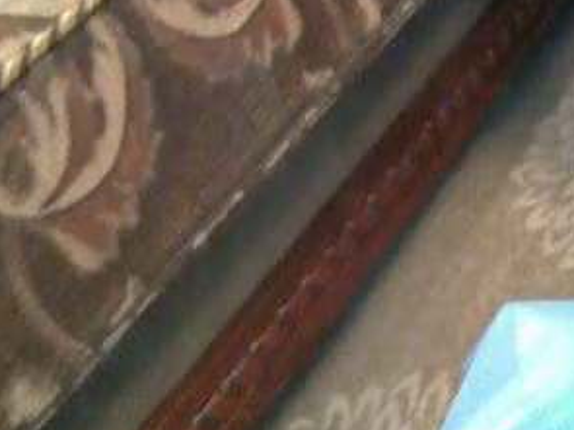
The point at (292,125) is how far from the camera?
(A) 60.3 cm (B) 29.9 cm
A
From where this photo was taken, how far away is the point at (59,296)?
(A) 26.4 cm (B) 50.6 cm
B
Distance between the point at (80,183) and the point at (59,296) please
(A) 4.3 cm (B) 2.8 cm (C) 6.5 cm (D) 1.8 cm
C
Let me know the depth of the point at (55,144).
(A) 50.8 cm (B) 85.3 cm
A
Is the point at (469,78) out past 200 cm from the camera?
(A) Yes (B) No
B
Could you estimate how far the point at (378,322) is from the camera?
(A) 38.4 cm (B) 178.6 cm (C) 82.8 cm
C
